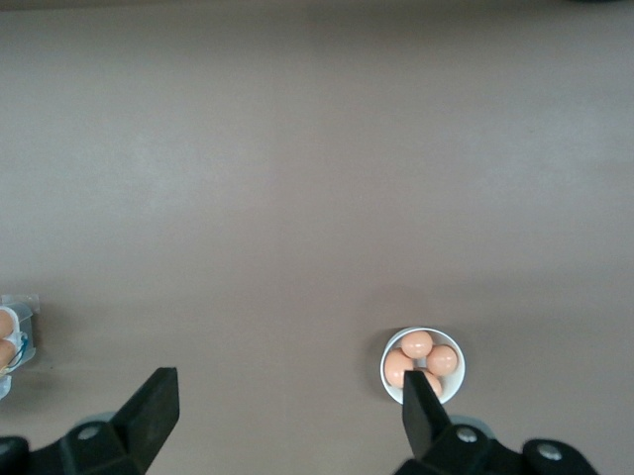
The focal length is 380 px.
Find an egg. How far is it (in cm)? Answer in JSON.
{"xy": [397, 361], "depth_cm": 54.0}
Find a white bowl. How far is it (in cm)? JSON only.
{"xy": [450, 381], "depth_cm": 54.3}
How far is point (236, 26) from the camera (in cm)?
54.4
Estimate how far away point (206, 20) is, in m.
0.544
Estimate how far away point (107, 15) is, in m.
0.547
